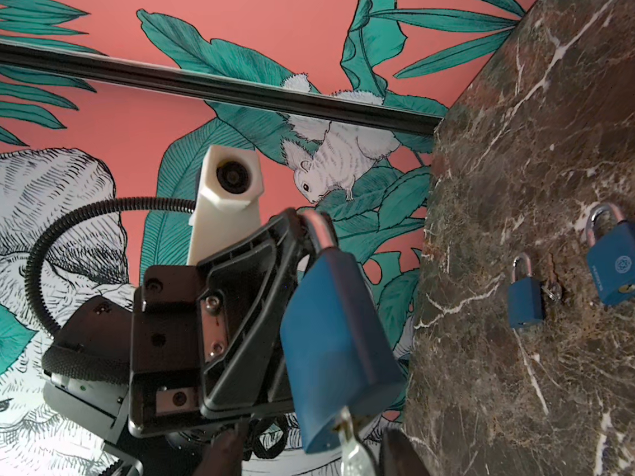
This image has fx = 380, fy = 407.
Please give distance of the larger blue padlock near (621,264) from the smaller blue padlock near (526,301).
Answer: 10 centimeters.
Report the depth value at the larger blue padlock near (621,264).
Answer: 23 centimeters.
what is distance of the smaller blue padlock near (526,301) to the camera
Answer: 33 centimeters.
